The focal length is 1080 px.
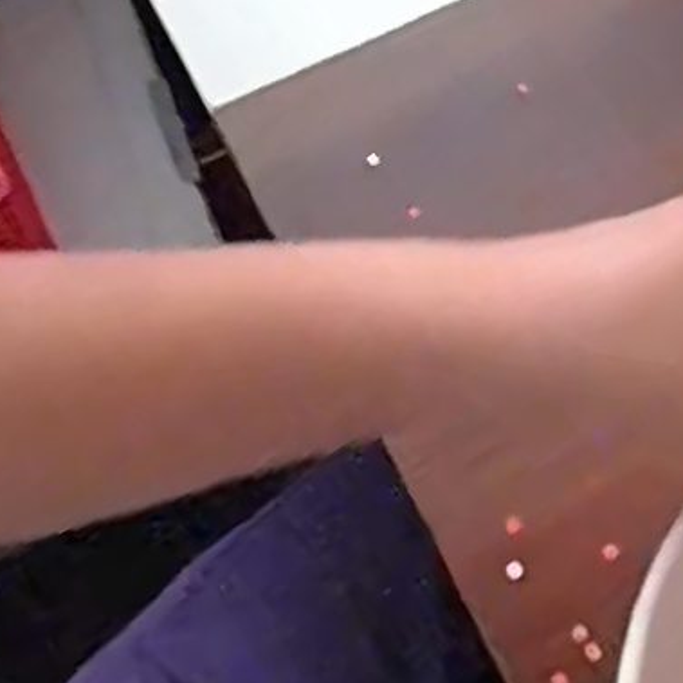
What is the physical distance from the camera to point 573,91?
0.463 m

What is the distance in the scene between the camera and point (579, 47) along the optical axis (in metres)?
0.461

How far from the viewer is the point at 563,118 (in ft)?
1.518

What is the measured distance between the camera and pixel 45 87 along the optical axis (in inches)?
36.74

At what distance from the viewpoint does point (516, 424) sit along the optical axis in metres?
0.380

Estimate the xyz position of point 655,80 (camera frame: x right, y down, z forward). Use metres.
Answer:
(0.144, -0.119, 0.471)

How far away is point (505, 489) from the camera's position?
1.247ft

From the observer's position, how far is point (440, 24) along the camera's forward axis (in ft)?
1.493

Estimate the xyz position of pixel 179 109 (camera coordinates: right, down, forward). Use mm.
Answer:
(-142, -207, 960)

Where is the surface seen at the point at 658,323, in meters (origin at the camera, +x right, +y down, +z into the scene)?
(0.070, -0.004, 0.232)

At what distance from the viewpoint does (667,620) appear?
0.364 meters

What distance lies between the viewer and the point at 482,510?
0.380 meters
